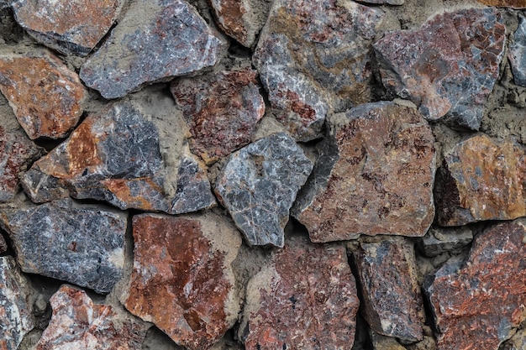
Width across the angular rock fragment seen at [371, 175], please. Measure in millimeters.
Around 231 millimeters.
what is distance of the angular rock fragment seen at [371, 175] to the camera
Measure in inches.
Around 58.8 inches.
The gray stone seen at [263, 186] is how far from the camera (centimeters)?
Around 147.3 centimeters.
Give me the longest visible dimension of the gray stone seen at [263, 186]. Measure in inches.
Around 7.5 inches.
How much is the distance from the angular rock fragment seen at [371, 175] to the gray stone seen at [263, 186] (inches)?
Around 7.3 inches.
